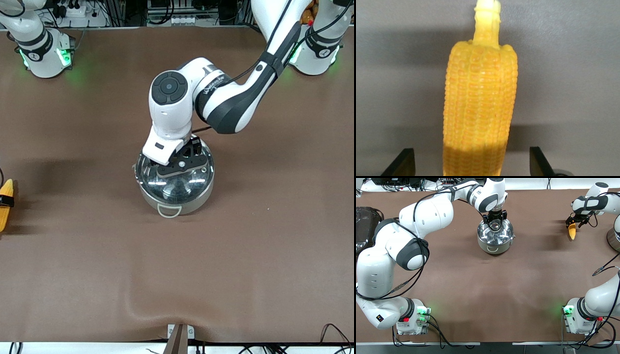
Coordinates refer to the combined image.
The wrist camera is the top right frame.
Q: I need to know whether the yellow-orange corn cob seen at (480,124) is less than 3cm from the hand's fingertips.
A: no
